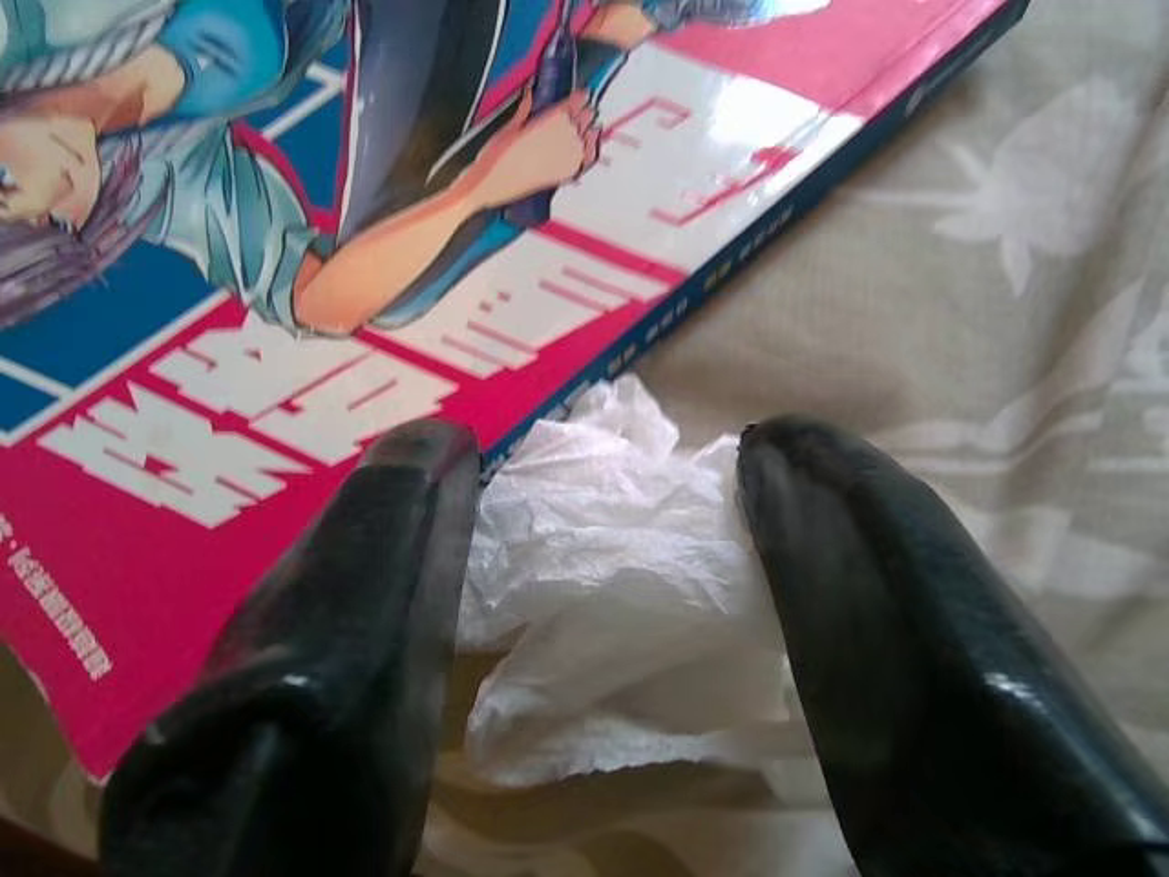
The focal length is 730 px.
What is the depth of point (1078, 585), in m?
0.117
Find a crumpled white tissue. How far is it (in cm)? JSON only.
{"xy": [603, 605], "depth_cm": 10.1}
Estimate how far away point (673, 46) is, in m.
0.131
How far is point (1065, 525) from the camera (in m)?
0.119
